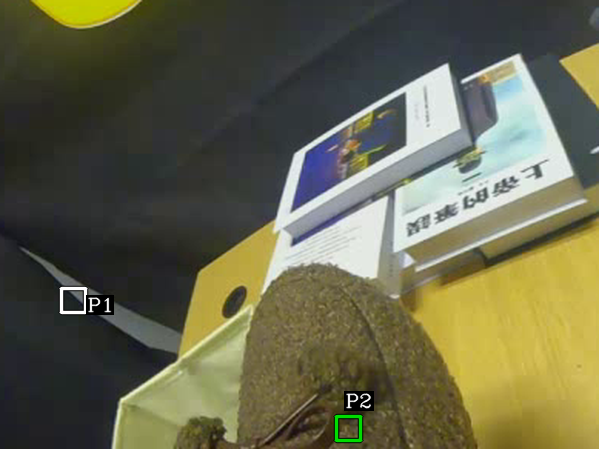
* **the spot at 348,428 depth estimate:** 125 millimetres
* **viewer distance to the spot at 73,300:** 994 millimetres
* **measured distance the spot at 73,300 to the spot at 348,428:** 1009 millimetres
